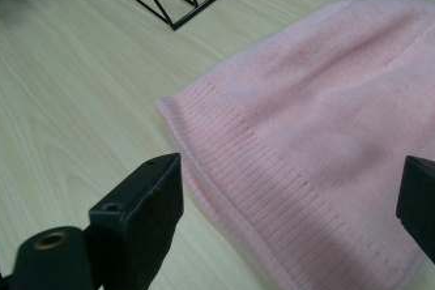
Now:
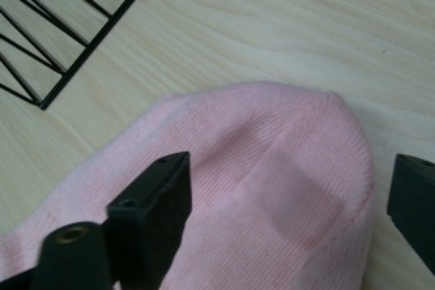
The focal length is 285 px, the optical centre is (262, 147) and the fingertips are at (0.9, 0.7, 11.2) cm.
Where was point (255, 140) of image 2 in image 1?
[407, 31]
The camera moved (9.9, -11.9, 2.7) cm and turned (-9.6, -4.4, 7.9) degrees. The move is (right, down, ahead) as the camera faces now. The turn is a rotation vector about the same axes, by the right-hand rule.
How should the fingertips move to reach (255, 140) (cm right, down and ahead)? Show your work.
Same point in image 1: (407, 31)
Lens distortion: small
Corrected for the turn = (407, 31) rotated by (9.6, 4.4, -7.9) degrees = (428, -60)
Disparity in y = -60 − 140 = -200 px
Pixels from centre = -60 − 147 = -207 px
Depth = (focal length × move down − pixels from centre × move ahead) / disparity = (285 × (-11.9) − (-207) × 2.7) / (-200) = (-3391.5 − (-558.9)) / (-200) = -2832.6 / (-200) = 14.2 cm
Right of the camera = (x − centre x) × depth / focal length = (255 − 262) × 14.2 / 285 = -0.3 cm
Down from the camera = (y − centre y) × depth / focal length = (140 − 147) × 14.2 / 285 = -0.3 cm
From the fingertips = (right, down, depth) − fingertips = (-0.3, -0.3, 14.2) − (0.9, 0.7, 11.2) = (-1.2, -1.0, 3.0) cm
Between the fingers? no
